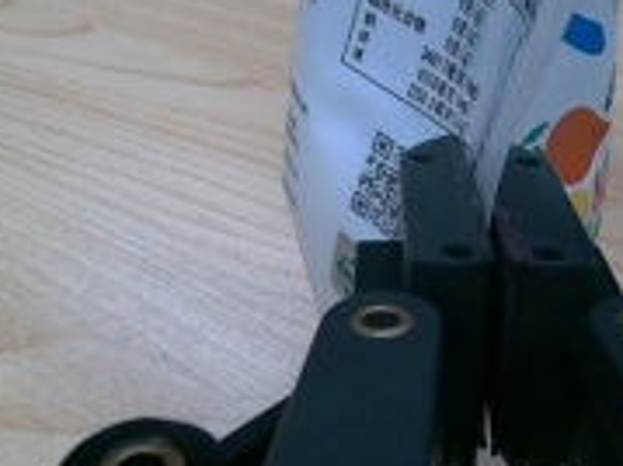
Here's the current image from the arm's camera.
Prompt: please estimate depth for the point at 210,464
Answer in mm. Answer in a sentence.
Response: Along the camera's viewing axis, the point at 210,464 is 62 millimeters out.

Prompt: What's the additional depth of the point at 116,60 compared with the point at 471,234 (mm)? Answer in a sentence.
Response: Subtracting the depth of the point at 471,234 from that of the point at 116,60 gives 165 millimeters.

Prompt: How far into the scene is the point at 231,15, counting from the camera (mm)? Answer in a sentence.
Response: The camera sees the point at 231,15 at a depth of 262 millimeters.

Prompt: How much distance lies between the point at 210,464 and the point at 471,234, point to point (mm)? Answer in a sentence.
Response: Taking depth into account, the point at 210,464 and the point at 471,234 are 38 millimeters apart.

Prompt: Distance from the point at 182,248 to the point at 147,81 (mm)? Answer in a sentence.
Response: The actual distance between the point at 147,81 and the point at 182,248 is close to 68 millimeters.

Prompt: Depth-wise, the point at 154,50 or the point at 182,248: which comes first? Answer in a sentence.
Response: The point at 154,50 and the point at 182,248 differ in depth, and the closer of them is the point at 182,248.

